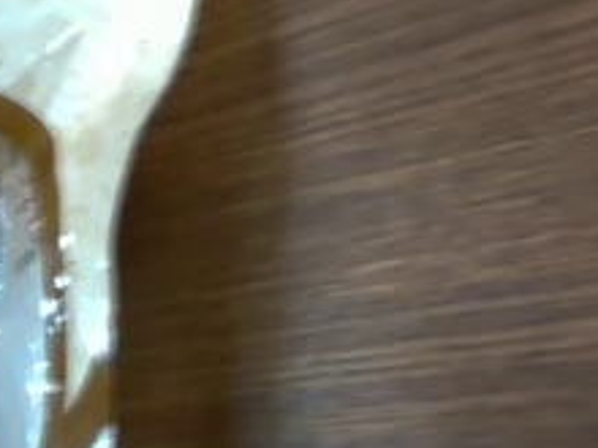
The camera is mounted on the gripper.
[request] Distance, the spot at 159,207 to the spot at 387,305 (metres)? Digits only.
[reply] 0.044
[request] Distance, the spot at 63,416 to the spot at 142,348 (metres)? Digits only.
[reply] 0.028
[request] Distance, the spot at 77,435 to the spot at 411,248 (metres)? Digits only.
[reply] 0.061
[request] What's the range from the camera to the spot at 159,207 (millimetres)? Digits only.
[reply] 162
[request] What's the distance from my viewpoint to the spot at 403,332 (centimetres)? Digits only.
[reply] 14.9
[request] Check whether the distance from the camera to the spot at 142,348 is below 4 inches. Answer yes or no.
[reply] no
